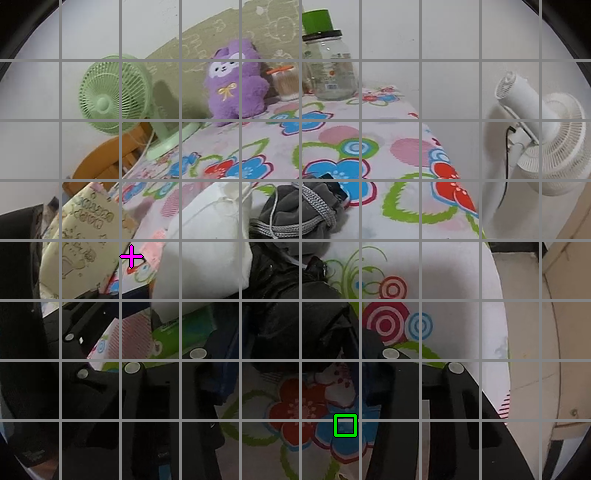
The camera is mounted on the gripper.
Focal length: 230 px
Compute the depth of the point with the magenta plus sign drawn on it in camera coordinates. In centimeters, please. 22.9 cm
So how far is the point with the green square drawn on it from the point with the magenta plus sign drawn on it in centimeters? 27.9 cm
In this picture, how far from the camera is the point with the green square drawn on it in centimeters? 8.9 cm
